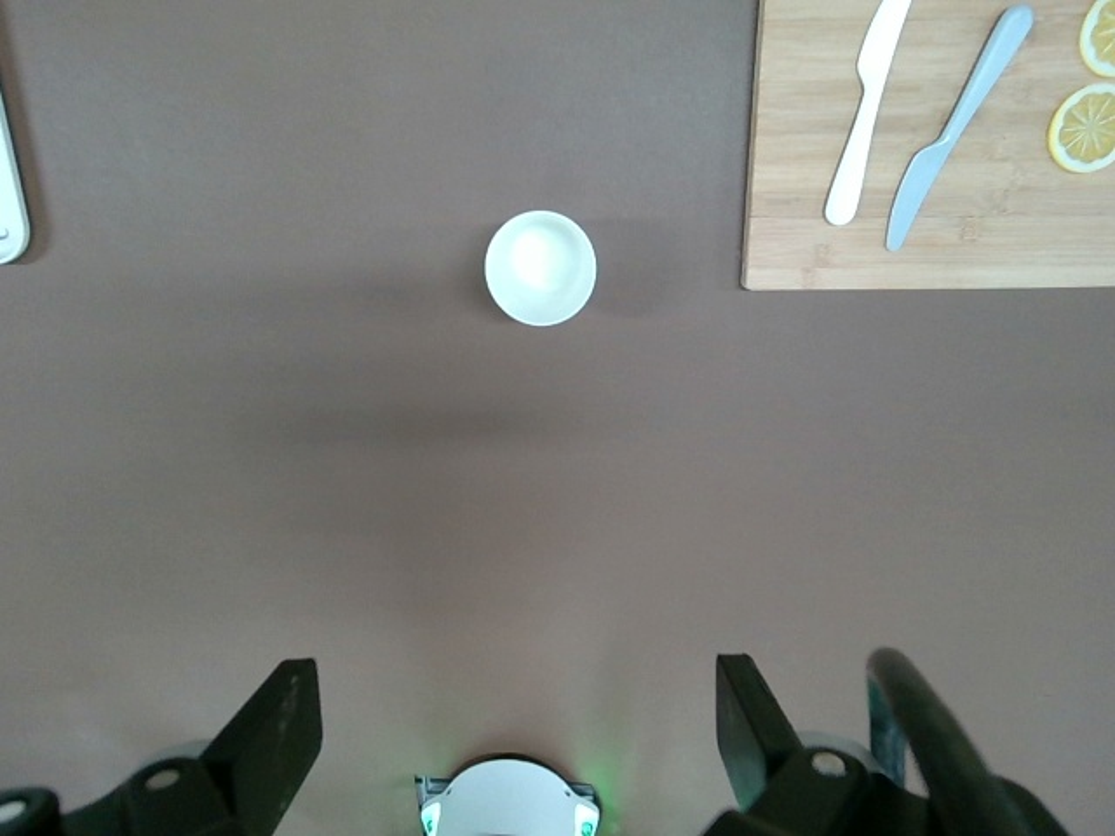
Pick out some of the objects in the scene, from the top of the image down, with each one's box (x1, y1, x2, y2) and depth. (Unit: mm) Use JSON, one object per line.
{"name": "wooden cutting board", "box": [742, 0, 1115, 289], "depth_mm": 506}
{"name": "white knife", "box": [824, 0, 911, 225], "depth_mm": 468}
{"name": "light blue knife", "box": [887, 5, 1033, 251], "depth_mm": 461}
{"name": "small white bowl", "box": [484, 211, 596, 326], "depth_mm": 473}

